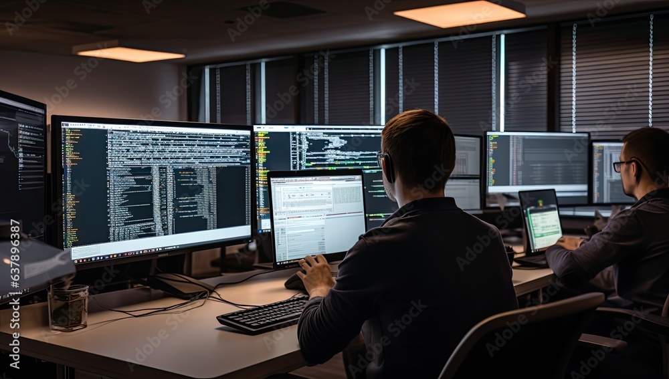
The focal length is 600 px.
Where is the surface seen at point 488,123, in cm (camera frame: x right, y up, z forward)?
(144, 62, 563)

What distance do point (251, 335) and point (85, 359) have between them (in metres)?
0.38

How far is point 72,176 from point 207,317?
20.8 inches

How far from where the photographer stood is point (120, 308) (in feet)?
5.75

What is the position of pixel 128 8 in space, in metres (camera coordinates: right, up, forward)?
(-1.65, 1.45, 4.77)

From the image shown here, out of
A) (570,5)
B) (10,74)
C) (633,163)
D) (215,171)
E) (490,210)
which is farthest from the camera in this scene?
(10,74)

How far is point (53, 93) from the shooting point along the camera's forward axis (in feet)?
24.2

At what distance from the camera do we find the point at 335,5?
4625mm

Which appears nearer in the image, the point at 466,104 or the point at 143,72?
the point at 466,104

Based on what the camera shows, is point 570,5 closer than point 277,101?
Yes

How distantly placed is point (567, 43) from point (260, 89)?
3.67m

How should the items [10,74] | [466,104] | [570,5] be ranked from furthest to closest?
[10,74] > [466,104] > [570,5]

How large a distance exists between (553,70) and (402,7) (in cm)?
152

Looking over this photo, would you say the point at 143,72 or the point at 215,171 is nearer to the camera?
the point at 215,171

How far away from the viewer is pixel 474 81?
5719mm

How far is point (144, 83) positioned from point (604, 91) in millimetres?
5856

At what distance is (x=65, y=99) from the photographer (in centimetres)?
744

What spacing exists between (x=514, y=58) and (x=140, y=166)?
449 cm

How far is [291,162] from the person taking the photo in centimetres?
230

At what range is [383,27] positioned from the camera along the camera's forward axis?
553cm

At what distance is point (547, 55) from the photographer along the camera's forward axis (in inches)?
206

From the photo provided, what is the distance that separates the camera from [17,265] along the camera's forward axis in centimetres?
60

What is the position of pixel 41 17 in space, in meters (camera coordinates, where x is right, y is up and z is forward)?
(-2.52, 1.48, 5.16)
